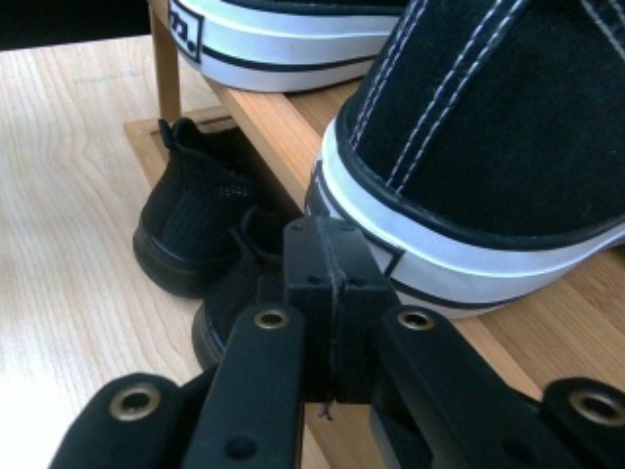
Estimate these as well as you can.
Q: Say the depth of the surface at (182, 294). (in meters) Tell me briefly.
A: Looks like 0.290 m.
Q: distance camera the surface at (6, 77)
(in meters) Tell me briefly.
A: Depth: 0.422 m.
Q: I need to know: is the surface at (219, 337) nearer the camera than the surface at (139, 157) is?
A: yes
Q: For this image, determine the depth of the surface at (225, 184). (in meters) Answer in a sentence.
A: It's roughly 0.245 m from the lens.
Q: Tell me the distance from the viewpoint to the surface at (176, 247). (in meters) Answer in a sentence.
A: It's about 0.266 m away.
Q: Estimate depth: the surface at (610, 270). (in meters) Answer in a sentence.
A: It's roughly 0.151 m from the lens.
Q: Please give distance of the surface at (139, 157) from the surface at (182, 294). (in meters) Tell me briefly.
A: Roughly 0.160 m.
